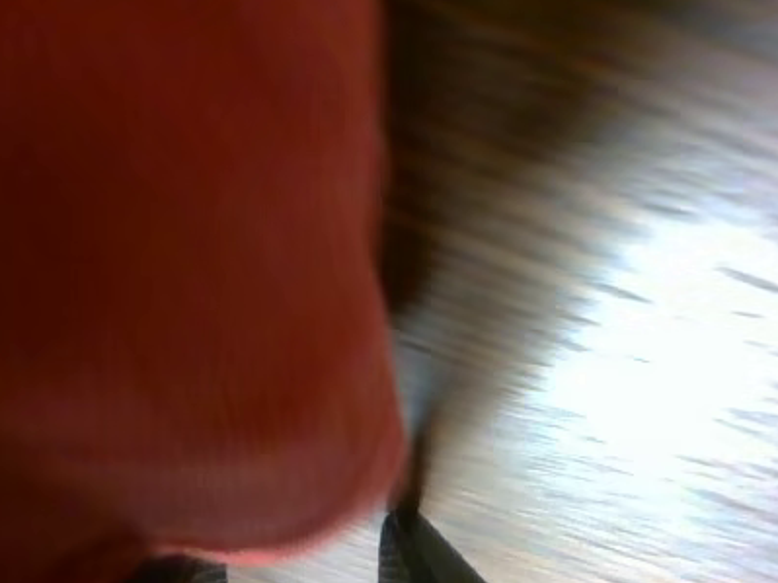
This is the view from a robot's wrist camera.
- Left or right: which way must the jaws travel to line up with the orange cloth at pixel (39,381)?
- left
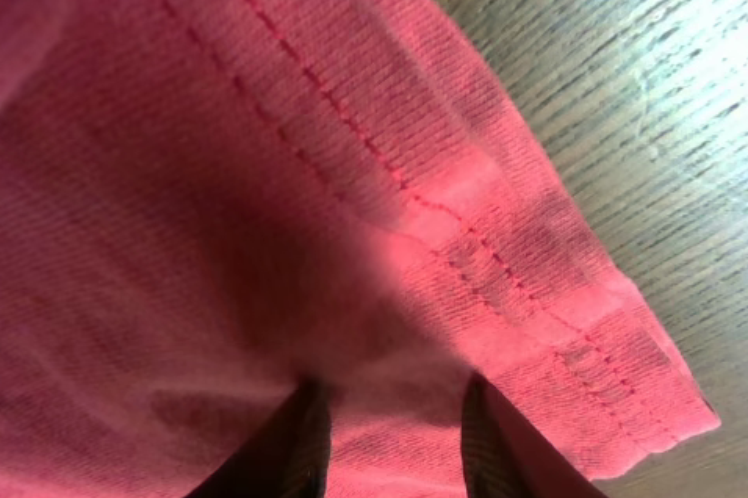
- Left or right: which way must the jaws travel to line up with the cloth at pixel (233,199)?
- left
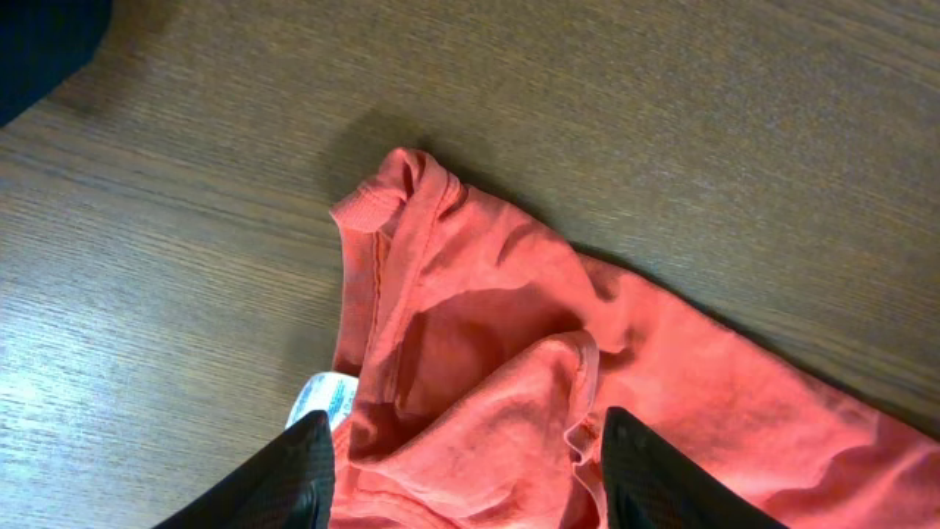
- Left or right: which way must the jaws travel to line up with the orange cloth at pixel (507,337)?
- right
